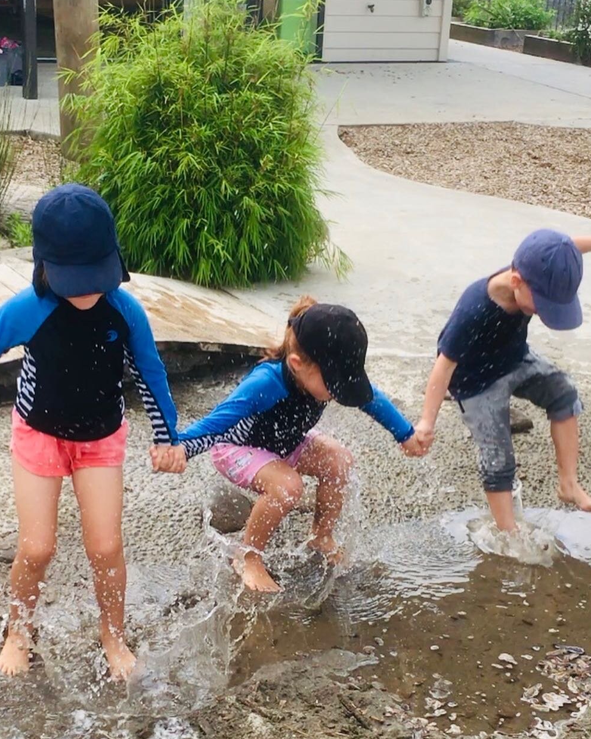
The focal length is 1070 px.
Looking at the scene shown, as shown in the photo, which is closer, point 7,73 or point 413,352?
point 413,352

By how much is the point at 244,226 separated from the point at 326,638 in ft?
11.4

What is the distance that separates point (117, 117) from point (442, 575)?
3699 millimetres

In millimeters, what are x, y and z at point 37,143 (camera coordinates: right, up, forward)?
(-2463, 2159, 10357)

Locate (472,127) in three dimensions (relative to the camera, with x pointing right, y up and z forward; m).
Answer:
(2.06, 2.82, 12.59)

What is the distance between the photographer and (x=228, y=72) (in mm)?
6270

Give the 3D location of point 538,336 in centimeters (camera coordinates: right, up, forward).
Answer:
(130, 18, 575)

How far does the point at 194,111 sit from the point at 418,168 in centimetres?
474

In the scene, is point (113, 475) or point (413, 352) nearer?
point (113, 475)

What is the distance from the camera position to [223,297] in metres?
6.12

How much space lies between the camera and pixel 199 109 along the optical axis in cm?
615

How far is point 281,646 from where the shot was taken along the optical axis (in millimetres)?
3213

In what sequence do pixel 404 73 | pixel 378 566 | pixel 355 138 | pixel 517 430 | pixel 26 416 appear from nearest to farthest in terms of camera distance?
1. pixel 26 416
2. pixel 378 566
3. pixel 517 430
4. pixel 355 138
5. pixel 404 73

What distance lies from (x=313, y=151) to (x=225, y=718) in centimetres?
428

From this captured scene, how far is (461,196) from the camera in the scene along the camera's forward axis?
927 centimetres

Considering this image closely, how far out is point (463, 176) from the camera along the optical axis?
1029cm

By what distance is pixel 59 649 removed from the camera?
10.2 ft

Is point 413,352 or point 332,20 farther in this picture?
point 332,20

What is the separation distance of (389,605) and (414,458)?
3.21 feet

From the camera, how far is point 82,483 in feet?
9.52

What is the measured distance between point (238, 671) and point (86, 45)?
5460 mm

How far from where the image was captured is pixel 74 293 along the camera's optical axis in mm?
2672

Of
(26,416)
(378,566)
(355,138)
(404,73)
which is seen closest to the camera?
(26,416)
